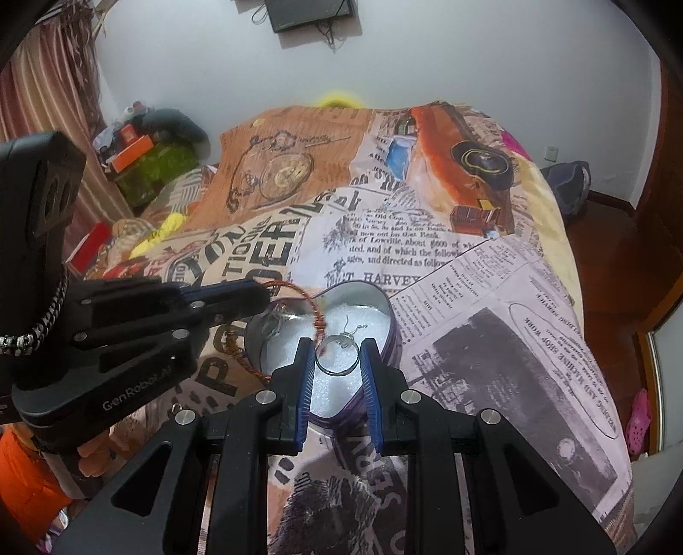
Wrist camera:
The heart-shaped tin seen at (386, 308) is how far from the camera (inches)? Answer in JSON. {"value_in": 6}
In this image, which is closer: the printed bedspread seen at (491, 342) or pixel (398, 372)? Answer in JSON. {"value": "pixel (398, 372)"}
